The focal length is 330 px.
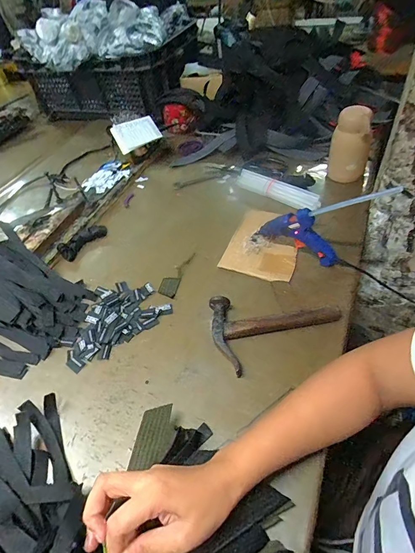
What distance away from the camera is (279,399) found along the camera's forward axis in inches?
16.75

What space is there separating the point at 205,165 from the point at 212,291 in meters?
0.416

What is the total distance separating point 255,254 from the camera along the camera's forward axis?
1.951 feet

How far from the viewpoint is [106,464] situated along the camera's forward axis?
0.397 m

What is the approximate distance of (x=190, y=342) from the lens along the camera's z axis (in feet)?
1.651

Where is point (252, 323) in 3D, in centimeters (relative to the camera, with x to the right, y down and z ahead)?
(6.6, 6.8, 48.1)

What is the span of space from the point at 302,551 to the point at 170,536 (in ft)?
0.484

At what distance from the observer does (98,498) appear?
27.9cm

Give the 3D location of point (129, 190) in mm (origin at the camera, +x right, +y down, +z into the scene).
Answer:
(-188, -208, 788)

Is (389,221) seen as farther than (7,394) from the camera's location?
Yes

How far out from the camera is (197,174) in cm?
81.7

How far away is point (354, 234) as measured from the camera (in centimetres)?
66.7

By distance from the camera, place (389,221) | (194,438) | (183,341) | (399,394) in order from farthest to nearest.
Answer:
(389,221) → (183,341) → (194,438) → (399,394)

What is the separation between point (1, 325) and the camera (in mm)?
520

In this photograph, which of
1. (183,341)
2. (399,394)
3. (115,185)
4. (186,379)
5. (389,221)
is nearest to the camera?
(399,394)

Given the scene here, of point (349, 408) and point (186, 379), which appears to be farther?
point (186, 379)

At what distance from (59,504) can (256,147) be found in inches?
30.67

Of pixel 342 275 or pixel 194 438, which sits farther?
pixel 342 275

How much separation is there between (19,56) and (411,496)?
4.559 ft

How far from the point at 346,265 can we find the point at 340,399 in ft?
0.856

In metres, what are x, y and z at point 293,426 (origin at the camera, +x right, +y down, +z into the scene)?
(0.093, 0.161, 0.351)

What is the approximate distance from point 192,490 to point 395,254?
1.673 feet

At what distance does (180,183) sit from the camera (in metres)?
0.801
